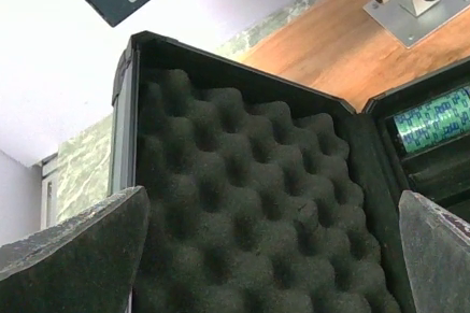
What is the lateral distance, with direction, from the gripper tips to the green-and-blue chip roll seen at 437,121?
13.5 cm right.
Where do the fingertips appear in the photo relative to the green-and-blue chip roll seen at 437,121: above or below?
Below.
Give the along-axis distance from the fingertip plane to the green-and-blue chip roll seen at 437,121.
19.9 cm.
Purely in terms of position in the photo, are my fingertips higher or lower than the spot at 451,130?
Lower.
